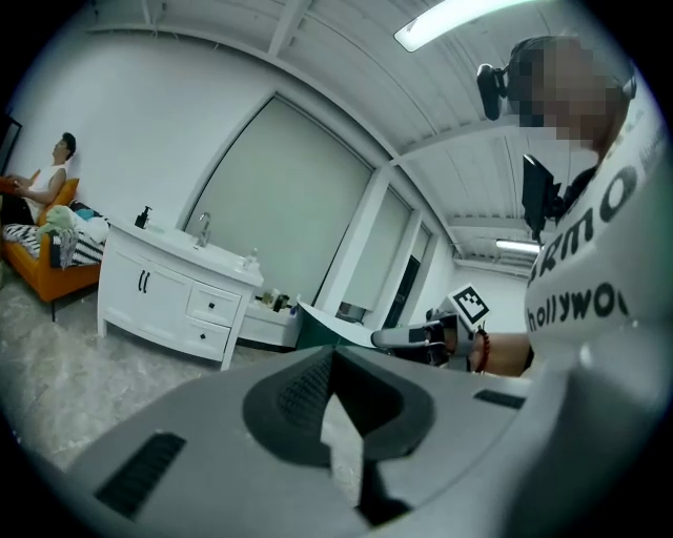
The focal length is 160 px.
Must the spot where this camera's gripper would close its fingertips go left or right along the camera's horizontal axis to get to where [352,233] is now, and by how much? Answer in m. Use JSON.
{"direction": "right", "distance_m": 0.199}

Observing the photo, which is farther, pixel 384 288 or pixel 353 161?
pixel 384 288

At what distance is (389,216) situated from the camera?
2327mm

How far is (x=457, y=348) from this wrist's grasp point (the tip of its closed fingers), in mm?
190

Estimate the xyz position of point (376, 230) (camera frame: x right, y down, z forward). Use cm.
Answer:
(60.6, -56.6, 223.6)

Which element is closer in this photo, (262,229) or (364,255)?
(262,229)

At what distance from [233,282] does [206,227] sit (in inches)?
22.54

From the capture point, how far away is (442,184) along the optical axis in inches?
80.63

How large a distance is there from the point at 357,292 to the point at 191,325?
1917 mm

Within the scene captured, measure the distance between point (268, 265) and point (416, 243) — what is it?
266.7 centimetres

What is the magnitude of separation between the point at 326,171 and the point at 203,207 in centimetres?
135.3

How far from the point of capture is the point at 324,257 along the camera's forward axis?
190.0 centimetres

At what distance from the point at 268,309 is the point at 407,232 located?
2.38 metres

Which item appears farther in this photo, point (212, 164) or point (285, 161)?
point (285, 161)

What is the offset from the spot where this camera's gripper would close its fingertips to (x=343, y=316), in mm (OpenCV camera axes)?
(115, 696, 2318)

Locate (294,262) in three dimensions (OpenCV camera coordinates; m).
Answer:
(-0.447, -0.079, 1.715)

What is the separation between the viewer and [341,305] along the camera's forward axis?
7.914 feet

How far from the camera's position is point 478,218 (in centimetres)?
223.7

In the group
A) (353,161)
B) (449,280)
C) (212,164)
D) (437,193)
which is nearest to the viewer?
(212,164)

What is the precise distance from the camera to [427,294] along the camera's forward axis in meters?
3.00

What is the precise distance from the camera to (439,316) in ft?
0.72

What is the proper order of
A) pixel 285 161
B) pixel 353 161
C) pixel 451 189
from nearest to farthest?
pixel 285 161 < pixel 353 161 < pixel 451 189

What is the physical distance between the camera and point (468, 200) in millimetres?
2056

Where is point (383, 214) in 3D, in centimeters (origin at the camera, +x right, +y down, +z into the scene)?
(71.6, -81.8, 225.1)

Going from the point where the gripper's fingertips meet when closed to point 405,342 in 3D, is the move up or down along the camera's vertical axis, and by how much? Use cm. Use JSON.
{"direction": "down", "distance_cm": 5.3}

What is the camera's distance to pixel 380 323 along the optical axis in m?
2.34

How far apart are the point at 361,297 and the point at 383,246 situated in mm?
856
